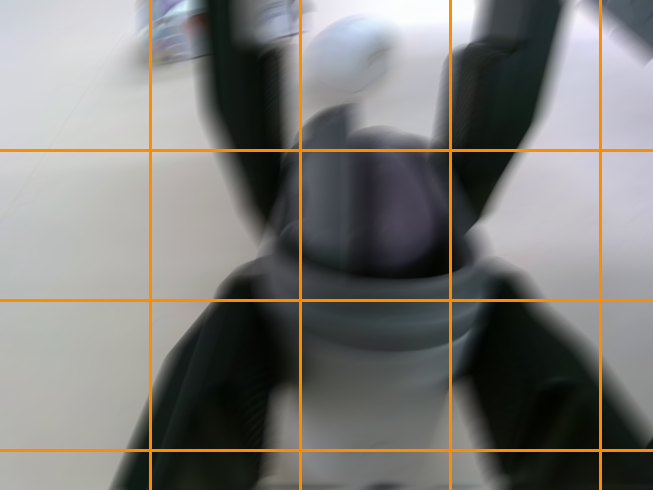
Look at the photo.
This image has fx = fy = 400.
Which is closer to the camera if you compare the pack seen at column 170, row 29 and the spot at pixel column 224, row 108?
the spot at pixel column 224, row 108
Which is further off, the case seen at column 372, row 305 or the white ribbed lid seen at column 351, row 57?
the white ribbed lid
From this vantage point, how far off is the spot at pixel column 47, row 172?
24.1 centimeters
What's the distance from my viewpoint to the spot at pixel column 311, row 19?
32.7 centimeters
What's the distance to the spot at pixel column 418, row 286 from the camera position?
6.0 centimeters
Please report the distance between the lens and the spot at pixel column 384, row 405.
7.3 centimeters
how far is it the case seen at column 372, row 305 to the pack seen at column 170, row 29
30.8 centimeters
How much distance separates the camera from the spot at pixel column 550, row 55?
7.3 centimeters
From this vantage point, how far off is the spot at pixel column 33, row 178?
23.9 centimeters
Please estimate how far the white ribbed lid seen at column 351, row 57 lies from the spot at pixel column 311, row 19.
10.6 centimeters
